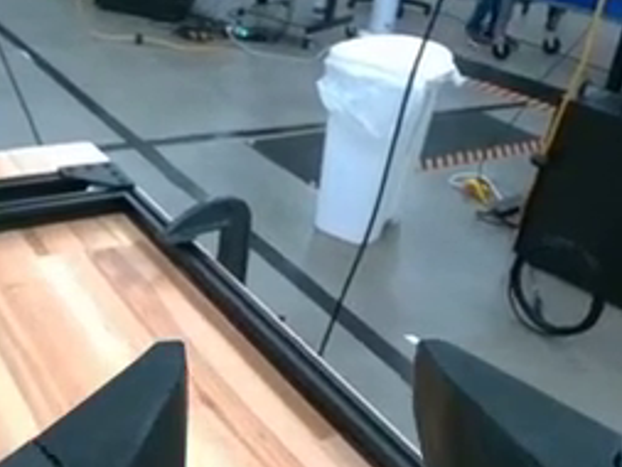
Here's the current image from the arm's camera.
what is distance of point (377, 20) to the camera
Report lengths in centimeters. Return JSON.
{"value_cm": 508.8}

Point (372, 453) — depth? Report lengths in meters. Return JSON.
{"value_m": 0.528}

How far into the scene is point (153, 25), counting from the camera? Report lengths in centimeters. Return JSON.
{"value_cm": 473.0}

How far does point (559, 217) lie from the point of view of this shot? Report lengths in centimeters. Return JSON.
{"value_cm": 250.8}

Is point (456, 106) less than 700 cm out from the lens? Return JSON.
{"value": true}

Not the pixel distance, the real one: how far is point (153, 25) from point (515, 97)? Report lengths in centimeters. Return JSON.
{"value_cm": 214.2}

